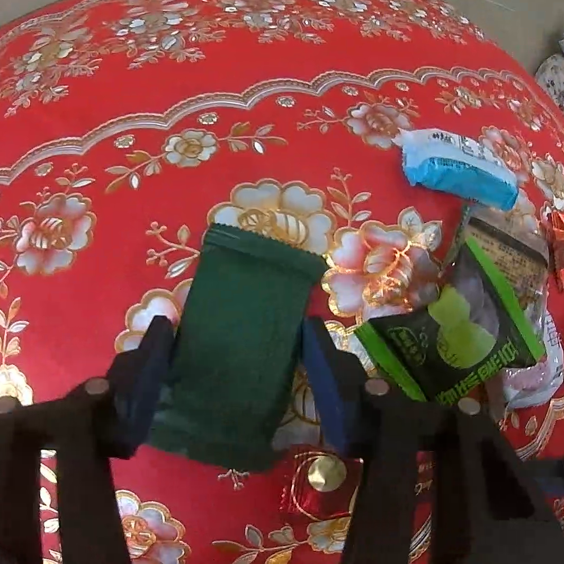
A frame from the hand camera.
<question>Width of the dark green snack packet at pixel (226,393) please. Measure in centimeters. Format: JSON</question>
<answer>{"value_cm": 4.6}</answer>
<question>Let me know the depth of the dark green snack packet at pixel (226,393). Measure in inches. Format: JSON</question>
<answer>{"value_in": 4.3}</answer>
